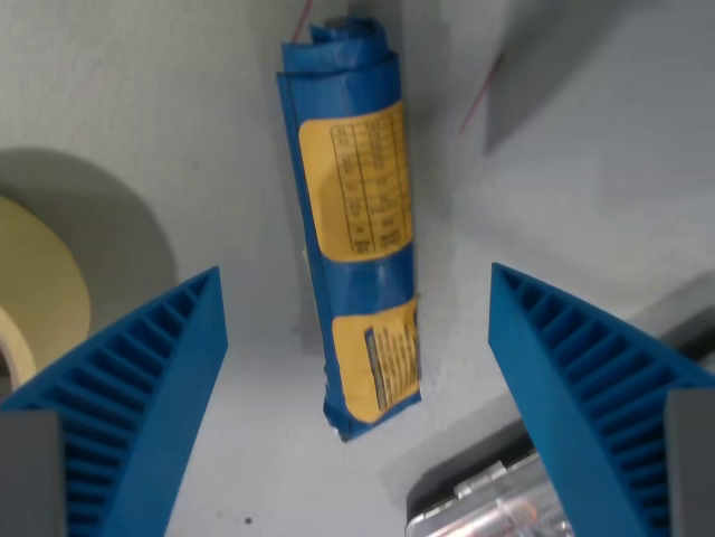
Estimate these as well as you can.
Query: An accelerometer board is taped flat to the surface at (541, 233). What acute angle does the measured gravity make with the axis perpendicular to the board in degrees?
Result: approx. 0 deg
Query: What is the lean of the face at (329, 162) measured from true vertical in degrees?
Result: approx. 72 deg
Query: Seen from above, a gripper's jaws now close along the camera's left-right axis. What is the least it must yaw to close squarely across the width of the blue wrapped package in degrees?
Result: approx. 7 deg
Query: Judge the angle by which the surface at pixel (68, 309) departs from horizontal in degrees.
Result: approx. 89 deg
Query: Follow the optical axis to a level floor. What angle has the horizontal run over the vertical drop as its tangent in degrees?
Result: approx. 26 deg
